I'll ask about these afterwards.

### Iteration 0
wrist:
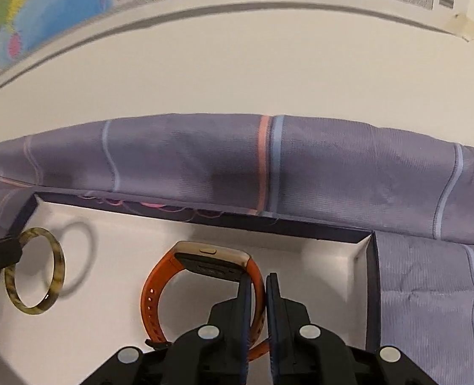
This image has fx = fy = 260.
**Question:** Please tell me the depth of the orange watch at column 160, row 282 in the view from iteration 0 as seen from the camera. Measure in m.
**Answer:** 0.134 m.


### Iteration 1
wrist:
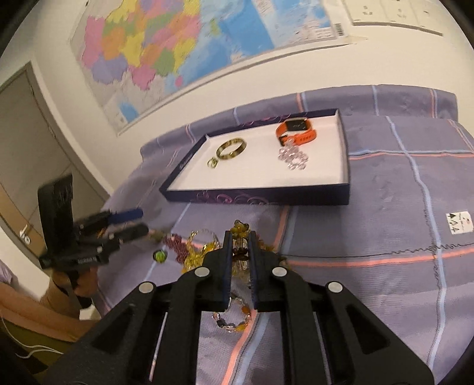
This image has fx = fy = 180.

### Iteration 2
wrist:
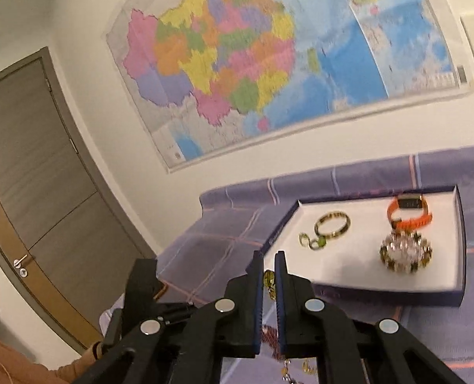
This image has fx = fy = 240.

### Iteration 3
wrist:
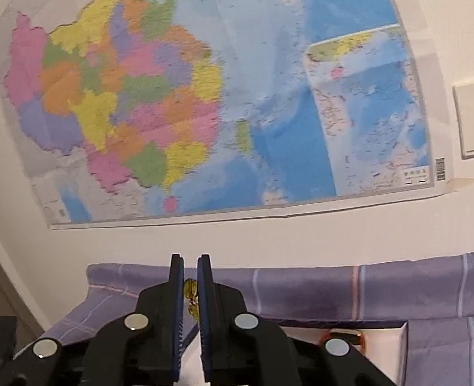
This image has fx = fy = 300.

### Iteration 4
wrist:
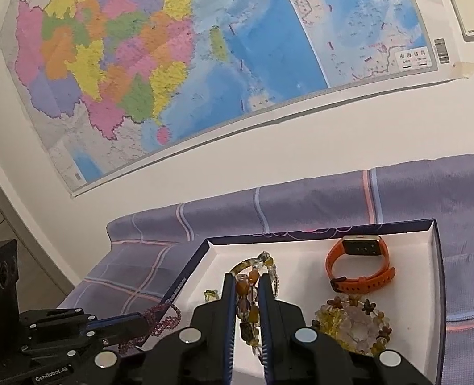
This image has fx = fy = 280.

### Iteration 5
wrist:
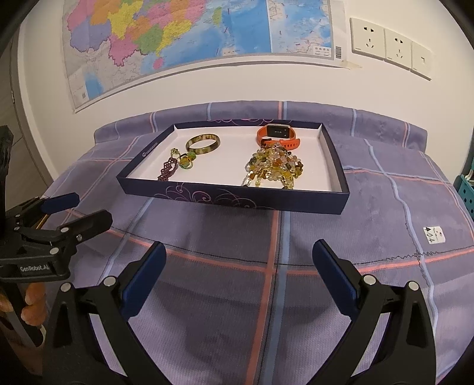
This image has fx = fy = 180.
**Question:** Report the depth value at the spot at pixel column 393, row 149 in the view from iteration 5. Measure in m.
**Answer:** 0.257 m.

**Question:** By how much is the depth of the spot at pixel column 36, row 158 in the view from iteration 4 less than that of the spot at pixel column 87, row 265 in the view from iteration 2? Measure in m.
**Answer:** 0.512 m.

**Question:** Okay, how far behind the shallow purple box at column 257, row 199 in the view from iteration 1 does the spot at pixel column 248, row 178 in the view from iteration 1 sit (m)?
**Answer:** 0.056 m.

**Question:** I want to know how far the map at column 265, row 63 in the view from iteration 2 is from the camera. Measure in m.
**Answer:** 0.436 m.

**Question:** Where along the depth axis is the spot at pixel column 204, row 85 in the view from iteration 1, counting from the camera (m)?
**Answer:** 0.418 m.

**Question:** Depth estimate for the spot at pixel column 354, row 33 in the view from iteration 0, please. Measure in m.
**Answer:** 0.145 m.

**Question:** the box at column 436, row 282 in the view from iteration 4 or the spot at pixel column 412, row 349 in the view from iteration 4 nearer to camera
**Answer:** The spot at pixel column 412, row 349 in the view from iteration 4.

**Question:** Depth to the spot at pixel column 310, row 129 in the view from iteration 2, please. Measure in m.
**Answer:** 0.466 m.

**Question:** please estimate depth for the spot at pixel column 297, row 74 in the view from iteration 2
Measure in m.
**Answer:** 0.408 m.

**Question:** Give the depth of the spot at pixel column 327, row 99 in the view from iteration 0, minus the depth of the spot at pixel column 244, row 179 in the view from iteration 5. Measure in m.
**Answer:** -0.045 m.

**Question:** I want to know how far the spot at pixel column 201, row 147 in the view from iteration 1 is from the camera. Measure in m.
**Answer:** 0.403 m.

